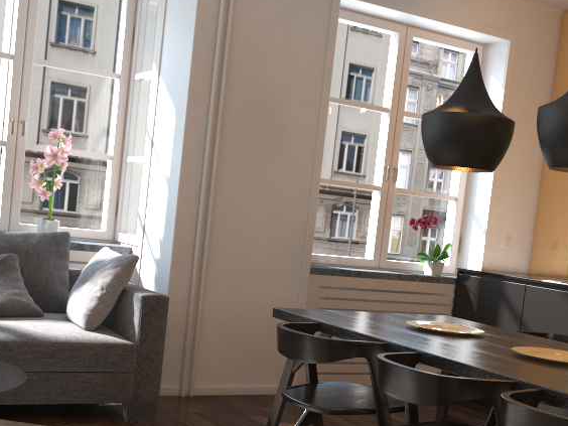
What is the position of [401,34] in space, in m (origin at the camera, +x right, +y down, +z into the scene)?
(0.79, -1.20, 6.13)

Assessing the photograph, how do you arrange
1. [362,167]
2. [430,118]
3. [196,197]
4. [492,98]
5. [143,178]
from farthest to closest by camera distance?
1. [362,167]
2. [492,98]
3. [143,178]
4. [196,197]
5. [430,118]

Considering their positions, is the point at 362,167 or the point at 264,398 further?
the point at 362,167

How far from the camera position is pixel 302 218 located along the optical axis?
18.2 feet

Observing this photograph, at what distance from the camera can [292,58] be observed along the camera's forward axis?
5.44m

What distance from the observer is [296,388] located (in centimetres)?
376

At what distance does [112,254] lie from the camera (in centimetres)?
476

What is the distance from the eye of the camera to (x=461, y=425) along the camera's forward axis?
3297 millimetres

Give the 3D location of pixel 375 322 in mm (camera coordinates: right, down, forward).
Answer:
(415, 501, 4038)

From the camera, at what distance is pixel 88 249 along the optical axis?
18.0 ft

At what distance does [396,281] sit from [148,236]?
168cm

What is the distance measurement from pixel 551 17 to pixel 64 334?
13.8ft

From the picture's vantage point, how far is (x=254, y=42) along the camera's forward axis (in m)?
5.30

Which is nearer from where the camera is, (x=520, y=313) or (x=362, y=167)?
(x=520, y=313)

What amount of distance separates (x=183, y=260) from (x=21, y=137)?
4.46ft

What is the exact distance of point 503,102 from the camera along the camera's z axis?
630 cm

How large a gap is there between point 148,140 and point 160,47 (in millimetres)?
563

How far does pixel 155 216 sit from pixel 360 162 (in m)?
49.0

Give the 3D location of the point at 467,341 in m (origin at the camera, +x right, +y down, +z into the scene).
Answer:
(0.77, 0.54, 3.70)

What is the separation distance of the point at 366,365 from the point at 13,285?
2367mm

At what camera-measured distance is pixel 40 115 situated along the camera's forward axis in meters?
54.0

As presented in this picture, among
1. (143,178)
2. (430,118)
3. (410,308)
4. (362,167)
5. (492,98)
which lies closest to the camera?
(430,118)

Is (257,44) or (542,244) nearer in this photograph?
(257,44)
